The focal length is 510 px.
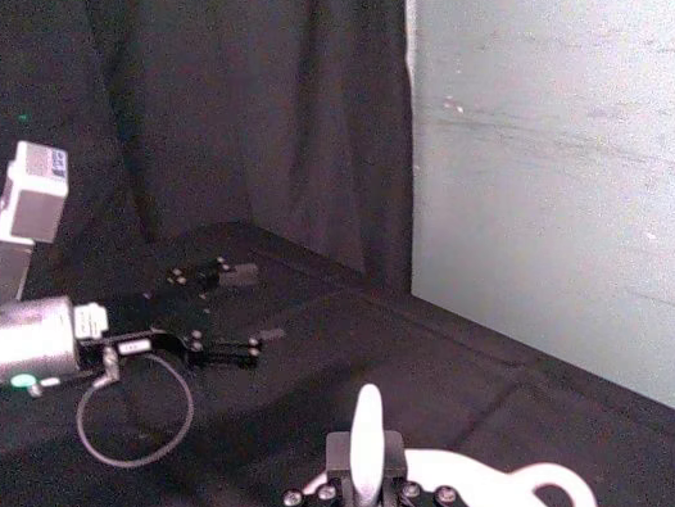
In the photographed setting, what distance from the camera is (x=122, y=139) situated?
2.450 ft

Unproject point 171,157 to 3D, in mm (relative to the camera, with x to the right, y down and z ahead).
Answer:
(-266, -154, 805)

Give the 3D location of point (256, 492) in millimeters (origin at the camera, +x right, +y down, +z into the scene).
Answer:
(-62, 181, 379)

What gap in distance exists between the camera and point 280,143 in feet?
2.88

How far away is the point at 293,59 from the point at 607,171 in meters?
0.51

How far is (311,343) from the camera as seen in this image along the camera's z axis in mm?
556

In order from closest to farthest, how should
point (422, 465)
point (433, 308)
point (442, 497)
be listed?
point (442, 497), point (422, 465), point (433, 308)

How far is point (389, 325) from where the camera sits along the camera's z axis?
58.1cm

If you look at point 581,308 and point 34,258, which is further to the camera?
point 581,308

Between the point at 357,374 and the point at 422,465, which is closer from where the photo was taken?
the point at 422,465

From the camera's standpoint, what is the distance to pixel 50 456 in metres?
0.41

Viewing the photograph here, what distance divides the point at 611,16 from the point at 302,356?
0.57 metres

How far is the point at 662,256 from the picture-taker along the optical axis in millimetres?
687

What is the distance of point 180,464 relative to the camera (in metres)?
0.40

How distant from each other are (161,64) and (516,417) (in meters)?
0.67

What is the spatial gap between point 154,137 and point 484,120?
0.52 metres

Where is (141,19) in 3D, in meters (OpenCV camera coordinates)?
(-0.277, -0.330, 0.708)

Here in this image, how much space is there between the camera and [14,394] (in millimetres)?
483

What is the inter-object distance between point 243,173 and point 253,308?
0.34 meters

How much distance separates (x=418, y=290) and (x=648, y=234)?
445 mm

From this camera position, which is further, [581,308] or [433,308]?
[581,308]

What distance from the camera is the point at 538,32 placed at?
71.7cm

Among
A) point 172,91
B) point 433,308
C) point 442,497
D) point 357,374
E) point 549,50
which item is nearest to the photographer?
point 442,497
